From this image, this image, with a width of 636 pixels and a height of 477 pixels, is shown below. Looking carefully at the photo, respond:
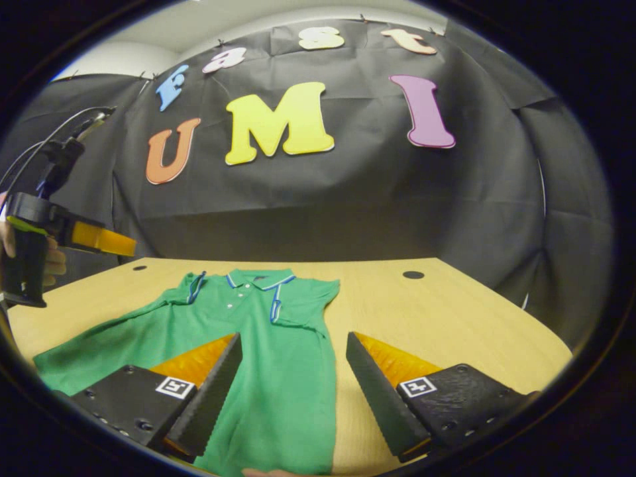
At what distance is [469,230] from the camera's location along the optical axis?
0.496 meters

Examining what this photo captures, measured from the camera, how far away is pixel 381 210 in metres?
0.545

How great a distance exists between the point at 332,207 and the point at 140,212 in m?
0.781

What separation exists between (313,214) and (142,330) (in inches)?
19.67

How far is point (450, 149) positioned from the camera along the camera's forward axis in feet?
1.521

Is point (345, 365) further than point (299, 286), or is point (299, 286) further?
point (299, 286)

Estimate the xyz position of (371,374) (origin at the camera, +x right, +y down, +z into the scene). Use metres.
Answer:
(0.031, 0.082, 0.089)

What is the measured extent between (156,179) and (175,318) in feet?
2.252

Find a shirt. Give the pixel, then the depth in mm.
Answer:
(260,331), 270 mm

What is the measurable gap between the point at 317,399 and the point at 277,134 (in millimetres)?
675

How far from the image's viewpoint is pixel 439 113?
44.1 centimetres

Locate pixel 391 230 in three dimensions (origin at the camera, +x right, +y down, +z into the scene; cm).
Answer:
(20.4, -2.5, 56.3)

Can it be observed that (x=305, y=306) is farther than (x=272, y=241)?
No

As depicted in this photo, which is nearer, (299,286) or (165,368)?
(165,368)

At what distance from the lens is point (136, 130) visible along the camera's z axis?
2.038 ft

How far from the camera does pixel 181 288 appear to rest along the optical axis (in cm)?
38.9

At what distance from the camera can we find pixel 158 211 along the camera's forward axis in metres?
0.631

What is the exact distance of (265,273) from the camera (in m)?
0.501
